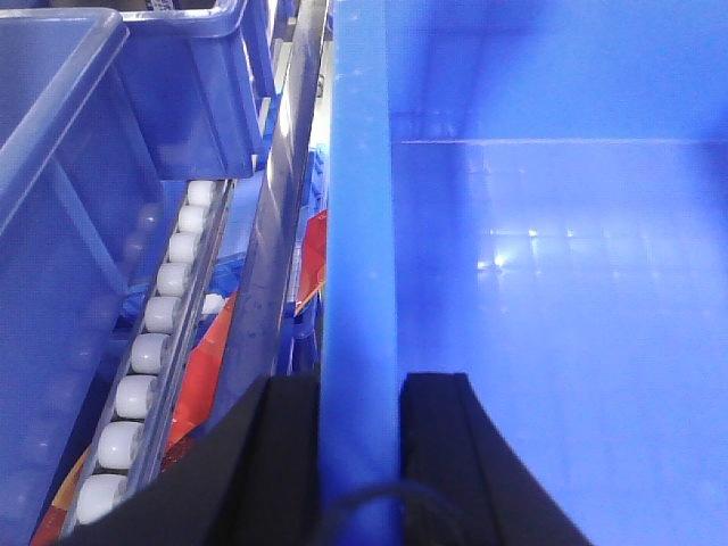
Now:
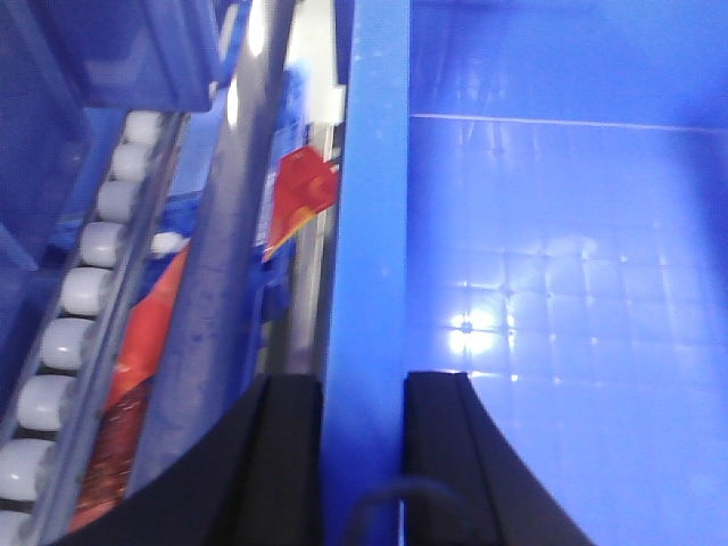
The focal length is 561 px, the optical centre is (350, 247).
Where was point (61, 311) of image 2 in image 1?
[130, 370]
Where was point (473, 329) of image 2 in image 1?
hidden
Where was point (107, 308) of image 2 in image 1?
[166, 366]
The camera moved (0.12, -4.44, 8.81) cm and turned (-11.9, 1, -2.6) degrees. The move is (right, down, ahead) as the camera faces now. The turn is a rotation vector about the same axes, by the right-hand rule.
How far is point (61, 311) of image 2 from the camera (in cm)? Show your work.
Same point in image 1: (130, 370)
Lens distortion: small
Corrected for the turn = (130, 370) rotated by (11.9, -1, 2.6) degrees = (121, 242)
Shift in y = 242 - 311 = -69 px
Pixels from centre = 242 - 247 = -5 px
Depth = (focal length * move down - pixels from centre * move ahead) / shift = (561 * (-4.44) - (-5) * 8.81) / (-69) = (-2490.84 - (-44.05)) / (-69) = -2446.79 / (-69) = 35.5 cm
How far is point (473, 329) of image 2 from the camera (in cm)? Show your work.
Same point in image 1: hidden, so can't triangulate
Depth: about 29.2 cm
